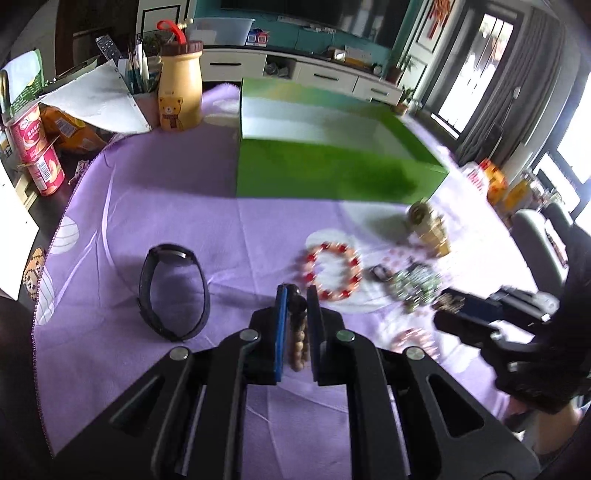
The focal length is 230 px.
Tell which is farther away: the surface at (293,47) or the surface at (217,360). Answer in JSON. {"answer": "surface at (293,47)"}
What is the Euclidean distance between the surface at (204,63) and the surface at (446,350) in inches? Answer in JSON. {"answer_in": 74.4}
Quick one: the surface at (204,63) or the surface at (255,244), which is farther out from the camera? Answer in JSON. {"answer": "surface at (204,63)"}
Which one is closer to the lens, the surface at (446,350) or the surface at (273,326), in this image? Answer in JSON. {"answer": "surface at (273,326)"}
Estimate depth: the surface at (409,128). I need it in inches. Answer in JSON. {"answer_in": 12.6}
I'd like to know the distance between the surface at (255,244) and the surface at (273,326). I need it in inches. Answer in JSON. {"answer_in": 4.8}
